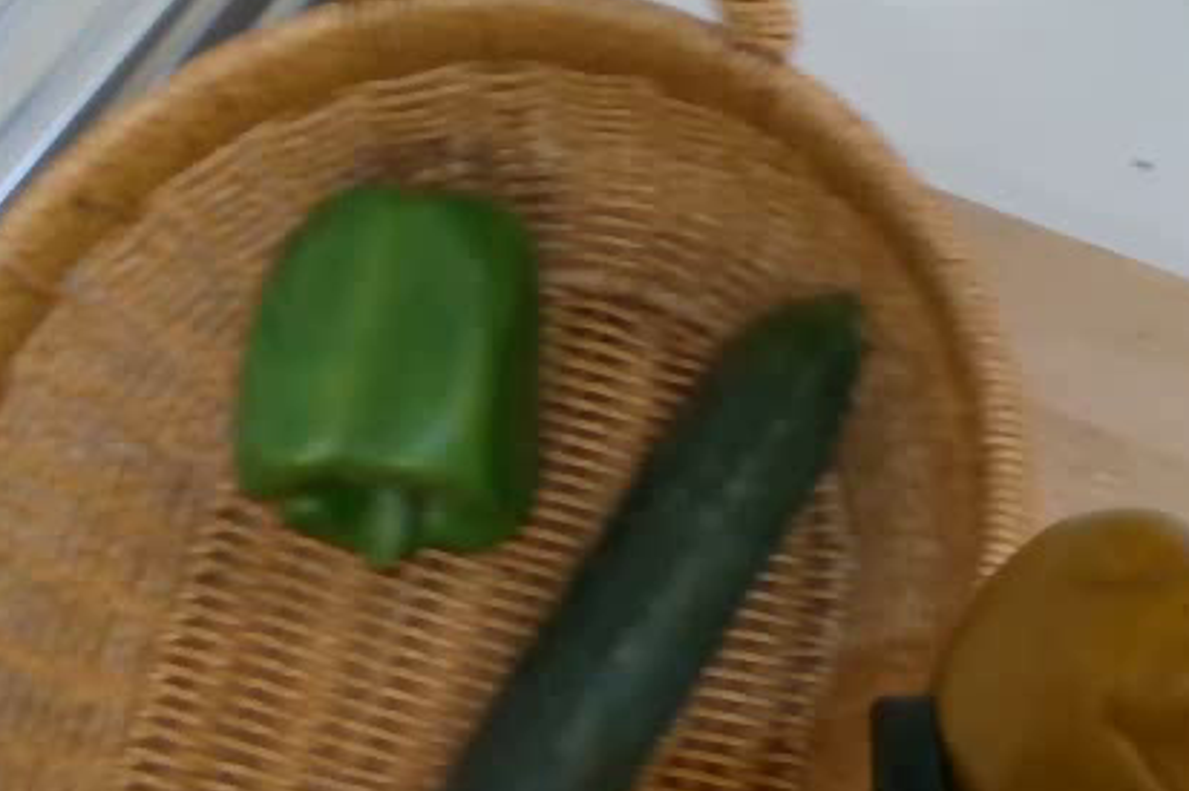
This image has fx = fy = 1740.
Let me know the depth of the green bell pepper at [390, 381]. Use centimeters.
38.8 cm.
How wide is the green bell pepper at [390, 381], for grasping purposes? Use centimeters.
6.5 cm.
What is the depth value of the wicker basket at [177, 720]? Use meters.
0.441 m.
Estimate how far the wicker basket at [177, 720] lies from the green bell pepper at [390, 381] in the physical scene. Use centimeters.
11.8 cm.
